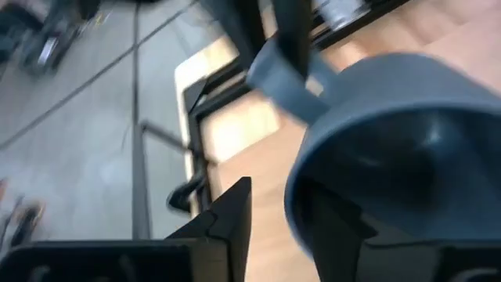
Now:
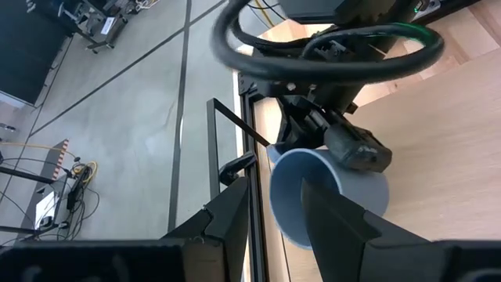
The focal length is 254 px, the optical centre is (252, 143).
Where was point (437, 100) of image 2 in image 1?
hidden
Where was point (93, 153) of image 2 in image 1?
[38, 193]
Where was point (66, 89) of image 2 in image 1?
[0, 123]
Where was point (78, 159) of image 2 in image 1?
[20, 201]
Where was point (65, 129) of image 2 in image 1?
[4, 166]
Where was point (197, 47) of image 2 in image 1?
[148, 67]
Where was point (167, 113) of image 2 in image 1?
[121, 138]
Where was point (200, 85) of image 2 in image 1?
[154, 106]
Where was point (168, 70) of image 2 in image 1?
[119, 92]
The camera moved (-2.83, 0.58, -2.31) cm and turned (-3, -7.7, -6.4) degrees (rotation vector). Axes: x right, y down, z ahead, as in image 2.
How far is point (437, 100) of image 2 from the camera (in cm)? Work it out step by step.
Same point in image 1: hidden, so can't triangulate
Depth ≈ 29.2 cm
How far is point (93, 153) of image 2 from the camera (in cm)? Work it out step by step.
Same point in image 1: (38, 193)
Lens distortion: small
Without the rotation = (38, 193) rotated by (3, 7.7, 6.4) degrees = (89, 155)
Parallax in x = 89 − 93 = -4 px, too small to triangulate
Depth ≈ 272.0 cm
